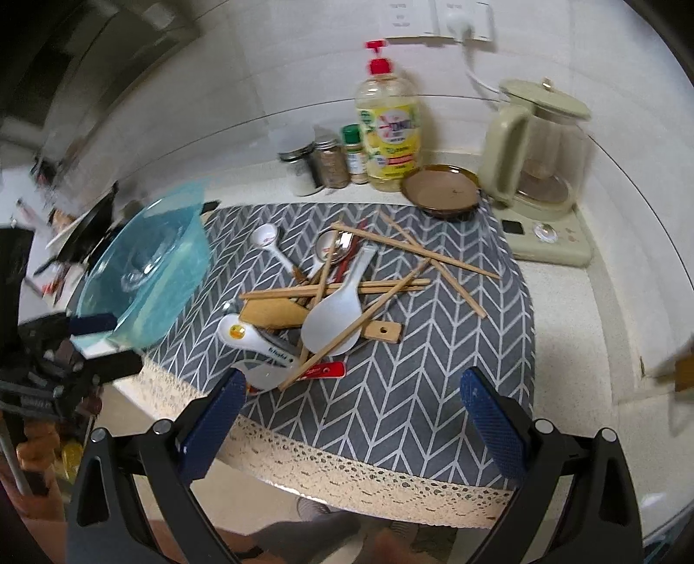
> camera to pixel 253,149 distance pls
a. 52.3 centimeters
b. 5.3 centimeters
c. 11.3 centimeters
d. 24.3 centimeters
a. 52.3 centimeters
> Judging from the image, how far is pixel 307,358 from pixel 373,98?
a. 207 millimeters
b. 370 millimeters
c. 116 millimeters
b. 370 millimeters
